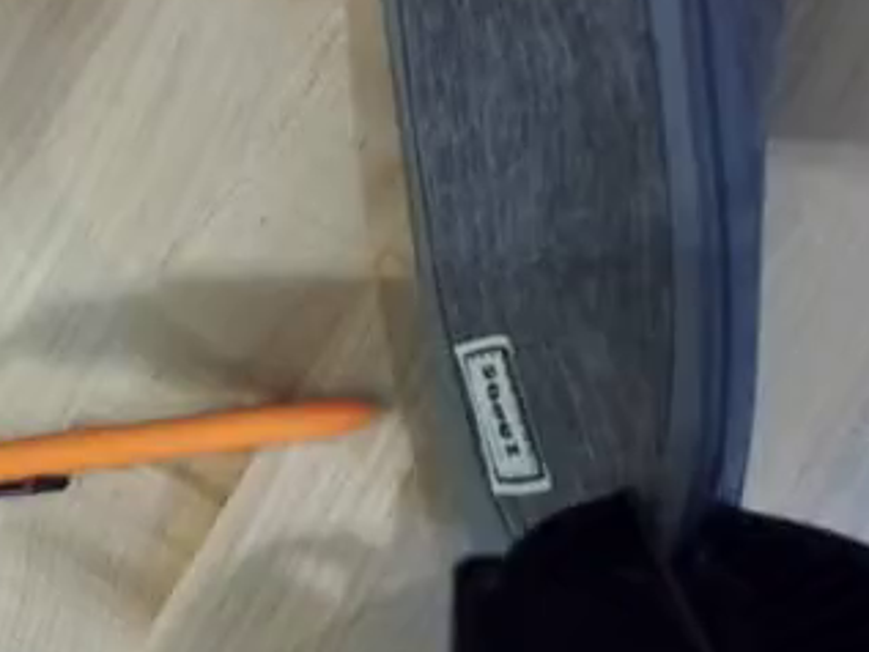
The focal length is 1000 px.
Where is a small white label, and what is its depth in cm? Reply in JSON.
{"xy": [486, 357], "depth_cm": 22.2}
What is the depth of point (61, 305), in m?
0.26
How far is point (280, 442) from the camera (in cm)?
26.2
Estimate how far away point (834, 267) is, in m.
0.28
